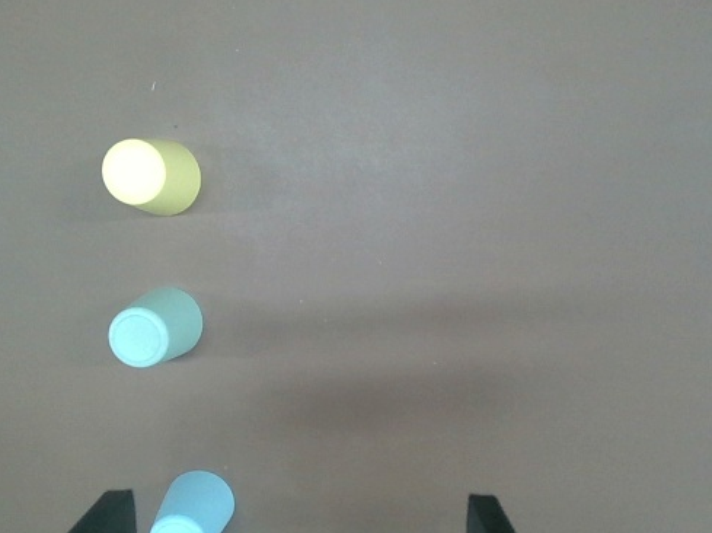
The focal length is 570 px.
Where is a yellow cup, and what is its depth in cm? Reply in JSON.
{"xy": [152, 175], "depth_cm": 49.4}
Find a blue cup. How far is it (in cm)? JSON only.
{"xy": [157, 329], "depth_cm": 51.0}
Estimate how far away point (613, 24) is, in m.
0.540
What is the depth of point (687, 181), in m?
0.559
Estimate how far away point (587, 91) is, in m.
0.550
